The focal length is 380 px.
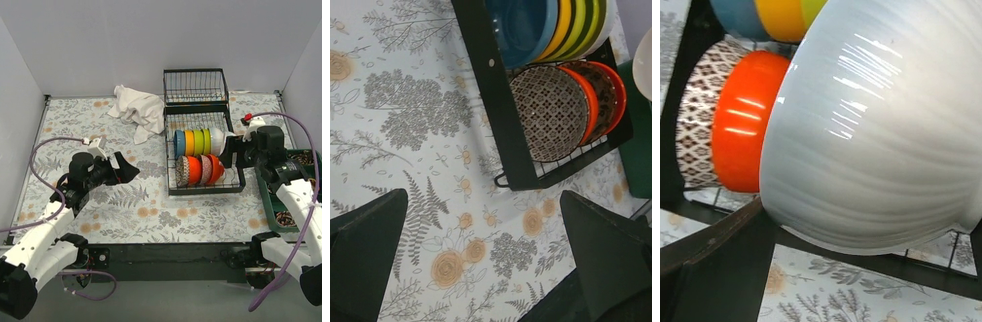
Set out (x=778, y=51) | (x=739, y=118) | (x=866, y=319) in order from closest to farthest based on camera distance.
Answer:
(x=739, y=118) → (x=866, y=319) → (x=778, y=51)

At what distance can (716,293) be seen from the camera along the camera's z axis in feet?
0.312

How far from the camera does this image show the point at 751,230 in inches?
4.67

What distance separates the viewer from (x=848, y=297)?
342mm

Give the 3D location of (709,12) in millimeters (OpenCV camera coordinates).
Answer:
(-93, -125, 333)

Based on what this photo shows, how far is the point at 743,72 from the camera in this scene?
0.862 feet

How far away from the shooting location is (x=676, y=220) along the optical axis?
403mm

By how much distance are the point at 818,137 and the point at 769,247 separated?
52mm

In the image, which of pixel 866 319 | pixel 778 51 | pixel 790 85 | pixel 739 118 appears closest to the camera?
pixel 790 85

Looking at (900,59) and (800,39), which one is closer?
(900,59)

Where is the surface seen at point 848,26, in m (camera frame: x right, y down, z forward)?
(0.007, -0.036, 0.102)

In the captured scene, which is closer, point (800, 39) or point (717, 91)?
point (717, 91)

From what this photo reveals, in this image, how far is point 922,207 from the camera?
0.113 metres

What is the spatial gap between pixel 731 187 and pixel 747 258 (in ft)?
0.582

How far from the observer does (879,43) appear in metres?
0.099

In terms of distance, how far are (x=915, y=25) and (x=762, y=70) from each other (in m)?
0.179

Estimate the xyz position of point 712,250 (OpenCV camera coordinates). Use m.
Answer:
(-0.025, 0.021, 0.094)

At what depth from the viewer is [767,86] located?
0.260 m

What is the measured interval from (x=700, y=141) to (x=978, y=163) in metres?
0.198

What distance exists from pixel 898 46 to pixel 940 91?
0.65 inches

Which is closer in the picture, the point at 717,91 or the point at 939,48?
the point at 939,48

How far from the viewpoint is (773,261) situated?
14.47 inches

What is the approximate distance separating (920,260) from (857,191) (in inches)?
8.72
